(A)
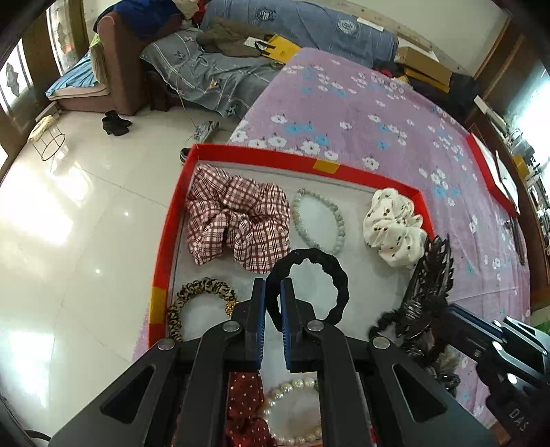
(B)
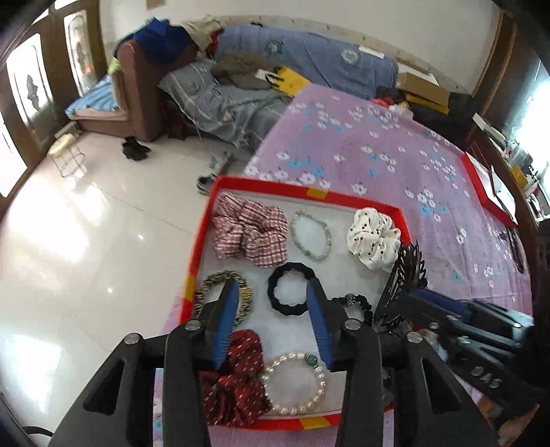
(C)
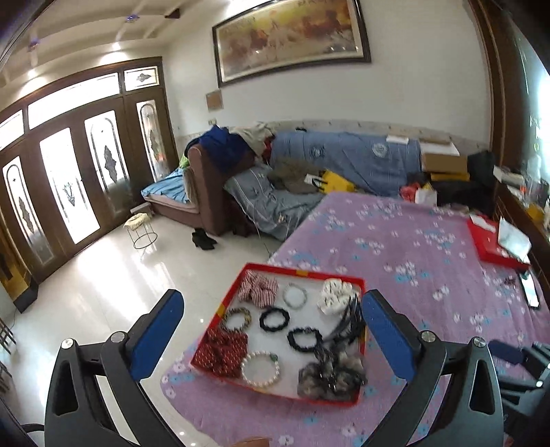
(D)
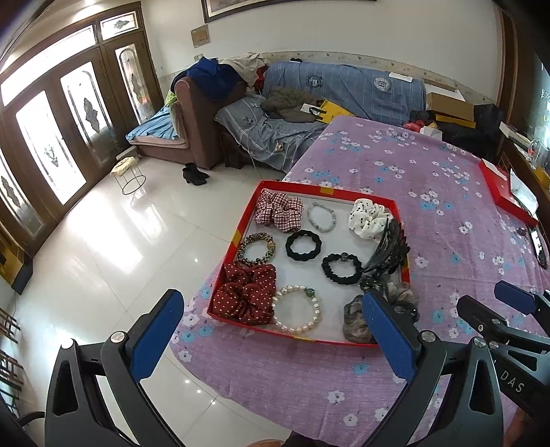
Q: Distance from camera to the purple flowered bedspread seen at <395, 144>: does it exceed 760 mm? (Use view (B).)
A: no
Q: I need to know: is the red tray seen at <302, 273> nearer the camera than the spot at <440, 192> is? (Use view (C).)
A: yes
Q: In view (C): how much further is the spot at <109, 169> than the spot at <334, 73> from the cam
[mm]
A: 845 mm
